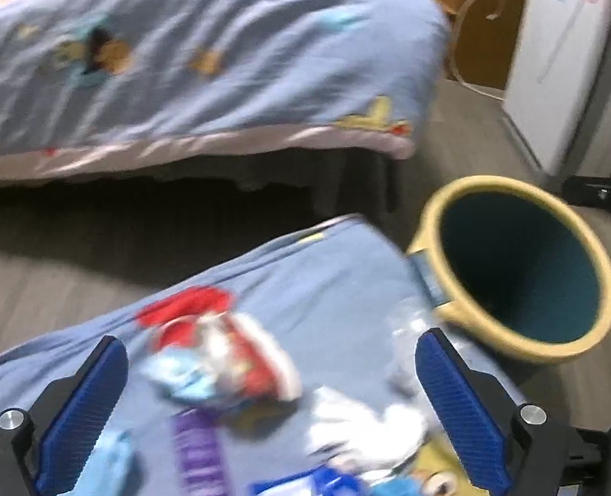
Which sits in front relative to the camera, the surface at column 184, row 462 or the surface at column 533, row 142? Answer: the surface at column 184, row 462
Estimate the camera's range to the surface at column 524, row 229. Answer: approx. 48.0 centimeters
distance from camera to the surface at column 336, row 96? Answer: approx. 38.2 centimeters
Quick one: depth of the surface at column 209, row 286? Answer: approx. 36.2 centimeters
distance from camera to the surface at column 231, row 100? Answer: approx. 44.2 centimeters
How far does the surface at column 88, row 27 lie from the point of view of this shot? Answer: approx. 43.3 centimeters
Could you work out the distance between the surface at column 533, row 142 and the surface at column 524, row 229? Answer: approx. 61.2 centimeters
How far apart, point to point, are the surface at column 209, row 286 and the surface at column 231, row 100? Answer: approx. 23.4 centimeters
